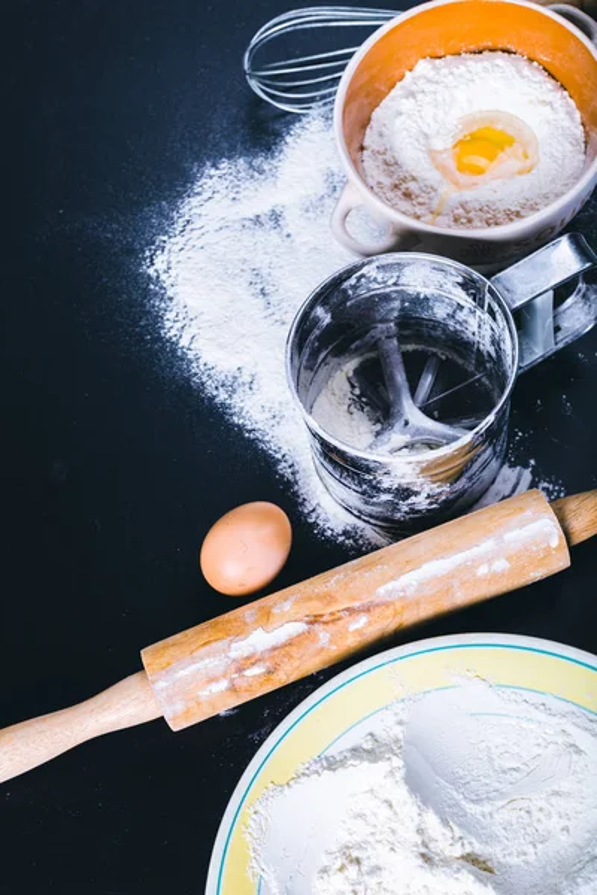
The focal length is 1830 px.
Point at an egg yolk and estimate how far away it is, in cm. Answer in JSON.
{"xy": [481, 149], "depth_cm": 102.4}
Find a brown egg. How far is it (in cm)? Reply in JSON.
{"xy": [247, 548], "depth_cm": 96.9}
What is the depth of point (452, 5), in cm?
101.7
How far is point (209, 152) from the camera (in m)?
1.11
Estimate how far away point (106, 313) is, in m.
1.08
